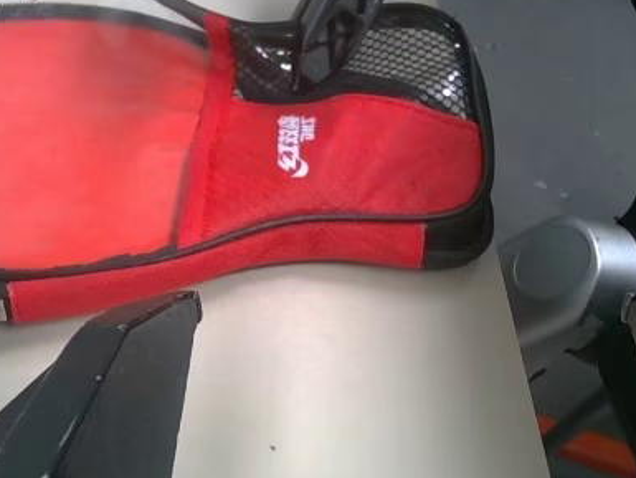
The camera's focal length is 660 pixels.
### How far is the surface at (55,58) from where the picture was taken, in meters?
Approx. 0.282m.

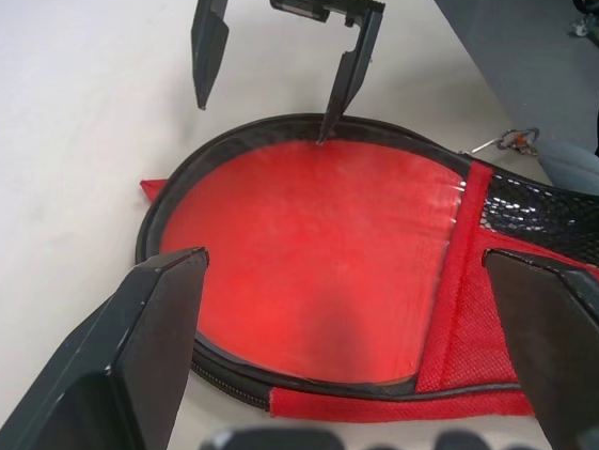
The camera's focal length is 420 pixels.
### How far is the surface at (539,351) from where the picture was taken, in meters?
Approx. 0.078m.

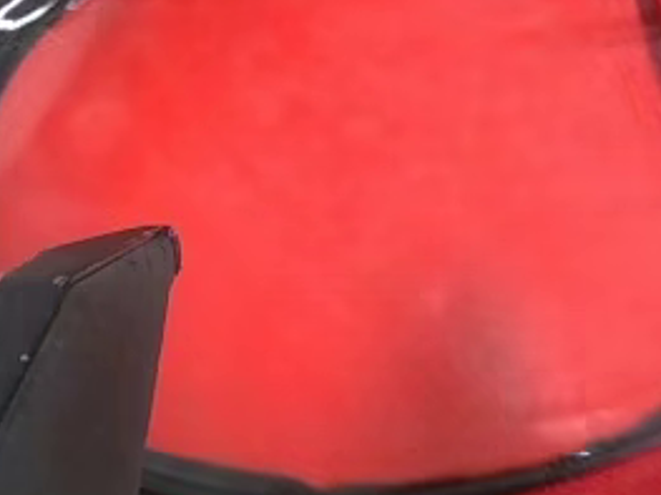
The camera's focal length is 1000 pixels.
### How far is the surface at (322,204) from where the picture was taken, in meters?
Approx. 0.180m.

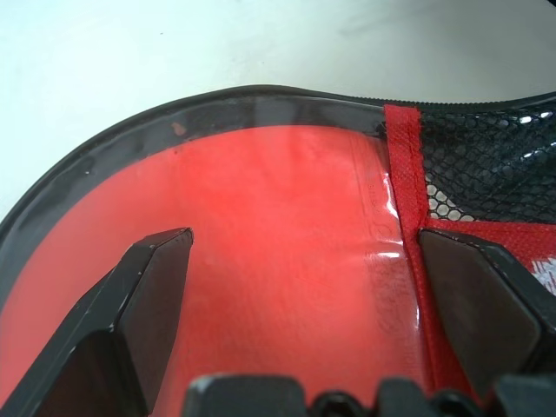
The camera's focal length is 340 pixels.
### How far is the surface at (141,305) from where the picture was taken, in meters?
Approx. 0.066m.

